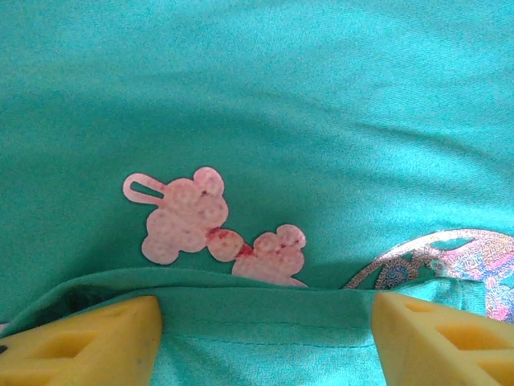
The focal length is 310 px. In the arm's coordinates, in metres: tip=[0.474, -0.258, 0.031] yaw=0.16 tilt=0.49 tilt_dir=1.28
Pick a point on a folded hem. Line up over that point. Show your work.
Folded hem: pixel (265, 309)
Spot straight below the gripper: (264, 306)
Offset right in the picture ≈ 0.000 m
Offset up in the picture ≈ -0.001 m
Picture right, in the arm's axes = (cos(yaw), sin(yaw)) = (cos(0.16), sin(0.16)) = (0.987, 0.159)
Picture up, in the arm's axes = (-sin(yaw), cos(yaw)) = (-0.159, 0.987)
Move = offset right × picture right + offset up × picture up = 0.000 × (0.987, 0.159) + (-0.001) × (-0.159, 0.987) = (0.000, -0.001) m
Target = tip + move = (0.474, -0.258) + (0.000, -0.001) = (0.474, -0.259) m
Length of the move = √(0.000² + (-0.001)²) = 0.001 m
Lined up before moving (within 0.02 m)? 0.001 < 0.02, so yes
